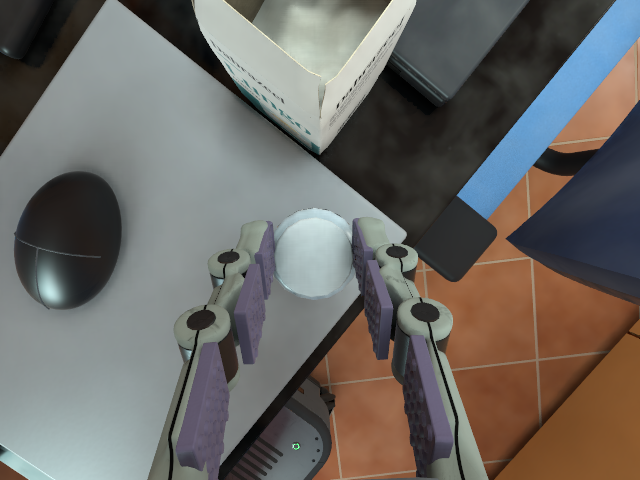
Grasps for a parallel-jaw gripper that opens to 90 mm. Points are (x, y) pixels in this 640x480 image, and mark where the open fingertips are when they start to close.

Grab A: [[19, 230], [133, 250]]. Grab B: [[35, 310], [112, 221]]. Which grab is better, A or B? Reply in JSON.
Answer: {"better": "A", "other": "slips"}

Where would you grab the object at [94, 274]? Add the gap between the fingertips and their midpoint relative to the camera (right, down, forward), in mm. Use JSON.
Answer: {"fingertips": [[11, 253], [134, 279]], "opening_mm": 88, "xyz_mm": [-177, 19, 246]}

